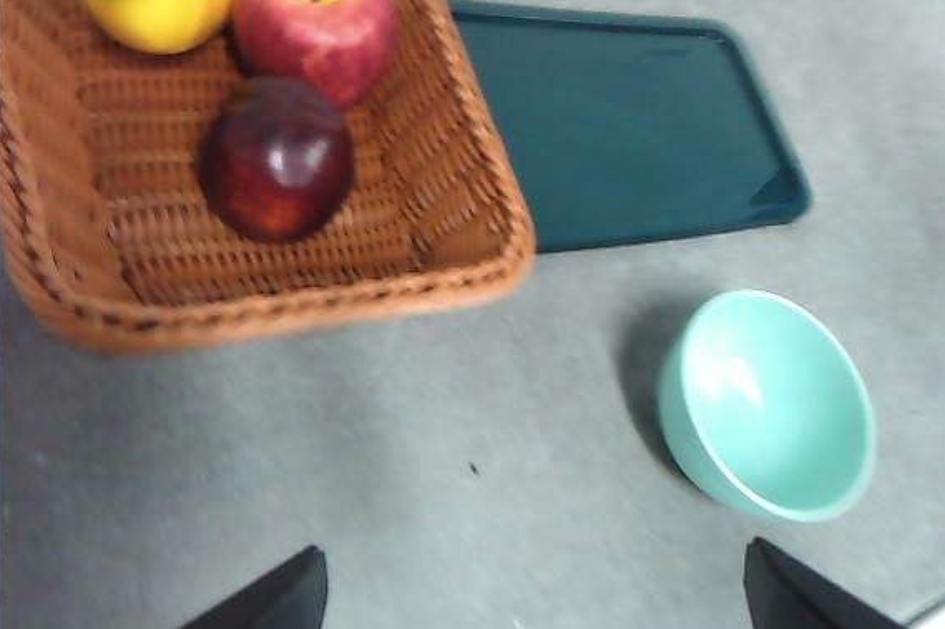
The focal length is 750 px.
(1) Would a sideways shift to the camera's right take the gripper toward or away from the apple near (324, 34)?
Solution: away from
(2) Scanning the photo from its right edge to its left, does the centre come after or before the apple?
Solution: before
(3) Would turning the camera right reduce the error in centring the wicker basket near (122, 261)?
Solution: no
